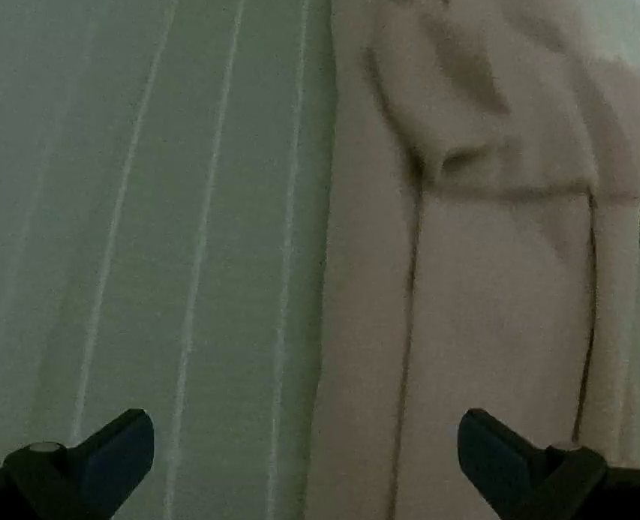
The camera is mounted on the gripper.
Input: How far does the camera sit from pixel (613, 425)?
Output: It's roughly 23.3 cm from the lens.
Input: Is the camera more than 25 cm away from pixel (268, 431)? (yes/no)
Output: no
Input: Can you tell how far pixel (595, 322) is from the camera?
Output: Maybe 26.0 cm.
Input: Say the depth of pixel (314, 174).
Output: About 24.8 cm.
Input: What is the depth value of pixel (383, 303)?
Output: Somewhere near 22.8 cm.
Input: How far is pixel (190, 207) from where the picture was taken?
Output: It's about 22.3 cm away.
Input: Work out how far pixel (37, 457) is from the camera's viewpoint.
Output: Its depth is about 8.4 cm.
